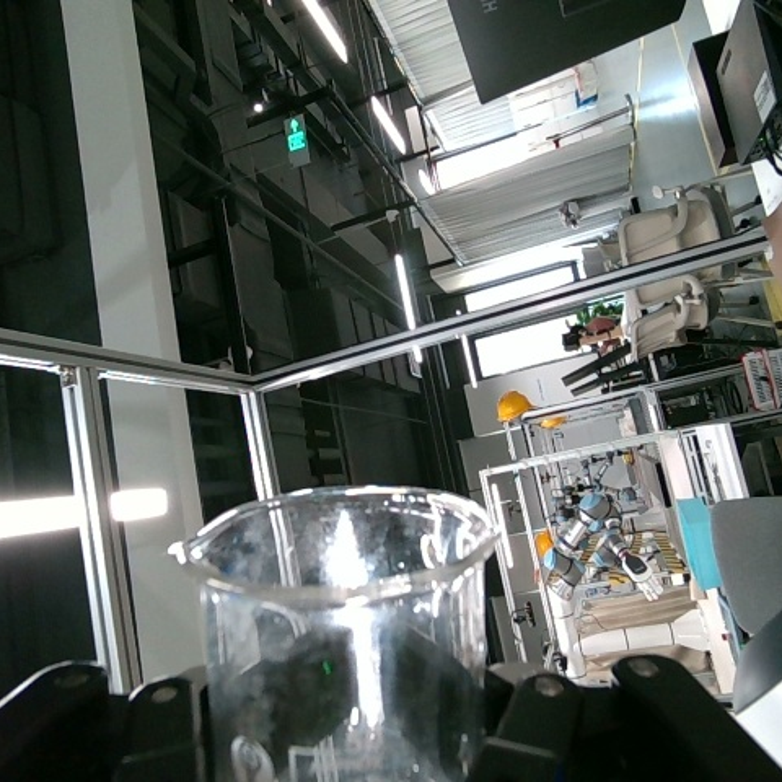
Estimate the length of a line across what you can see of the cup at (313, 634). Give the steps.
Actual size: about 4.5 cm
Opposite edges: (207, 634), (484, 634)
Size in the image = 484 - 207 = 277 px
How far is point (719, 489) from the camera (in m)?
2.445
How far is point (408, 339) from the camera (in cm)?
137.2
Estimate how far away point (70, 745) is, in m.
0.094
